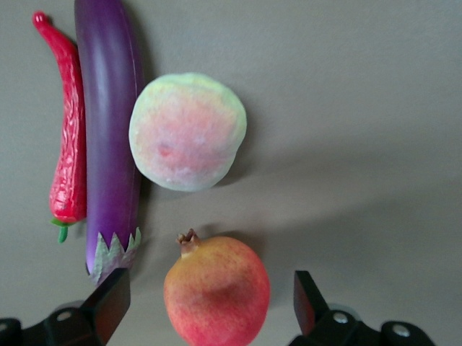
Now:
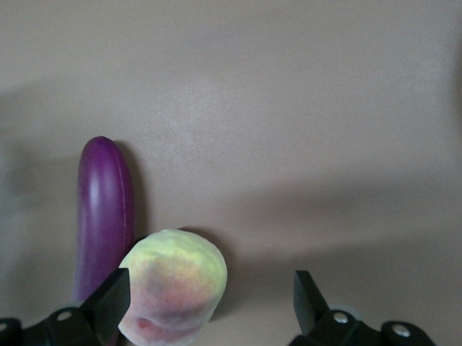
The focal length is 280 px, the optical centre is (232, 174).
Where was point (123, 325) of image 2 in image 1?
[144, 158]
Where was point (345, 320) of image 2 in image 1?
on the gripper
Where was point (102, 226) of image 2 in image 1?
[113, 72]
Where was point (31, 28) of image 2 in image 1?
out of view
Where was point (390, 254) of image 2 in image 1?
[410, 101]
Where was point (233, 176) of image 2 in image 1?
[247, 28]
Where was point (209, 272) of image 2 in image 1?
[231, 103]
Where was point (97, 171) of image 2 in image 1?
[102, 12]
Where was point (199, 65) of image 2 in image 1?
out of view
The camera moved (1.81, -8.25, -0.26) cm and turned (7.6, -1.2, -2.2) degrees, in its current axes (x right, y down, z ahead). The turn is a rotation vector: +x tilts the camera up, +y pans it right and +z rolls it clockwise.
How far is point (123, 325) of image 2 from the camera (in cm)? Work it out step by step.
Same point in image 1: (144, 158)
Lens distortion: small
Without the rotation = (144, 158) rotated by (-7.6, 1.2, 2.2) degrees = (150, 192)
Parallax in y = 192 - 325 = -133 px
Pixels from centre = 192 - 174 = 18 px
Depth = (focal length * move down - pixels from centre * move ahead) / parallax = (280 * (-8.25) - 18 * (-0.26)) / (-133) = (-2310 - (-4.68)) / (-133) = -2305.32 / (-133) = 17.3 cm
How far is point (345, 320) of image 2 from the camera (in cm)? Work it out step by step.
Same point in image 1: it moves with the camera, so can't triangulate
Estimated depth ~ 10.1 cm
